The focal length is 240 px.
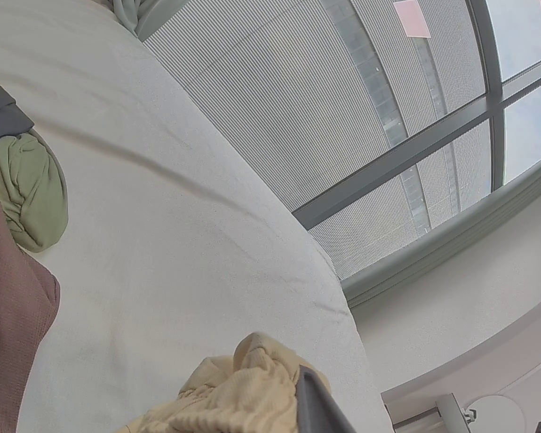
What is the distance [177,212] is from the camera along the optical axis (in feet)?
1.481

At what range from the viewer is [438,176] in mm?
1477

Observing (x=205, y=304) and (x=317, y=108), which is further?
(x=317, y=108)

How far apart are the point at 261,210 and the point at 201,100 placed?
62.4 cm

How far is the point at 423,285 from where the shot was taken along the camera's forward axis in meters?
1.793

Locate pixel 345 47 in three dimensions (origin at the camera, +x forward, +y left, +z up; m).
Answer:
(1.029, -0.349, 0.824)

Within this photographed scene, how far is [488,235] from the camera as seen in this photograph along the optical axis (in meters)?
1.685

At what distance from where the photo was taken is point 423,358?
1469mm

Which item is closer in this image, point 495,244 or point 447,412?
point 447,412

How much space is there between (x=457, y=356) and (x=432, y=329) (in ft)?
0.940

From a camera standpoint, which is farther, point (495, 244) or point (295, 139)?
point (495, 244)

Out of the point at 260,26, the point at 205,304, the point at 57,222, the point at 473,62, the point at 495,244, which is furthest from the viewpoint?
the point at 495,244

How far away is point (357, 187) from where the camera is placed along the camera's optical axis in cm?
142.5

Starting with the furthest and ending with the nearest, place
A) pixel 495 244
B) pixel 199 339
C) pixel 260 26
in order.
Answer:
pixel 495 244 → pixel 260 26 → pixel 199 339

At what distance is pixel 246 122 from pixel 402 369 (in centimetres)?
202.8

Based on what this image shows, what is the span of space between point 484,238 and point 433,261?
22.71 inches

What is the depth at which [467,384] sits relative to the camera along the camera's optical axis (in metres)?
1.466

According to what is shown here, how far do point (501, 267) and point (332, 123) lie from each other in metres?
1.810

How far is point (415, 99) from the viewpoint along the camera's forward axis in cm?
123.3

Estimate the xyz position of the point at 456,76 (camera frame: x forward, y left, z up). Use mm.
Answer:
(1155, -1112, 886)

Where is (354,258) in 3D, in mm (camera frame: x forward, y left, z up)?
(1814, -657, -318)

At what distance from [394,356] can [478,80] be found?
2.104 m

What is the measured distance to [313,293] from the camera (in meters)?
0.884
